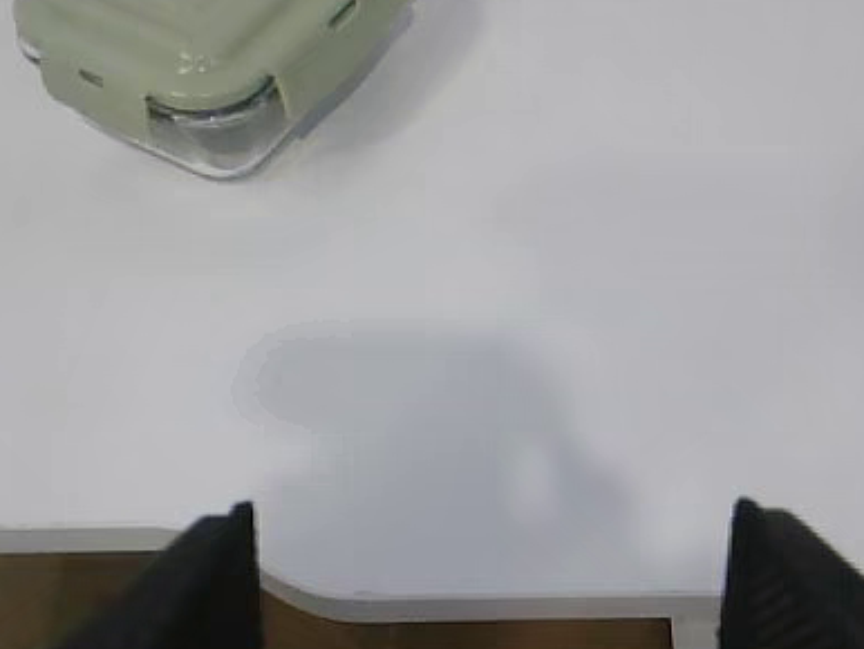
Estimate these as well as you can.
- how far is the lunch box @ (x=213, y=10) off the gripper centerline, left or right in mm?
= 90 left
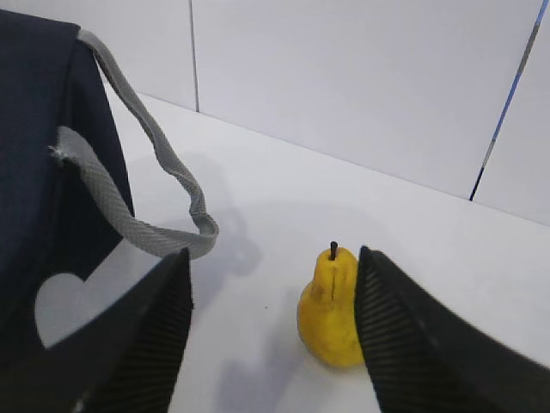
- how far is the pear off the gripper centerline, left or right in mm?
= 40 right
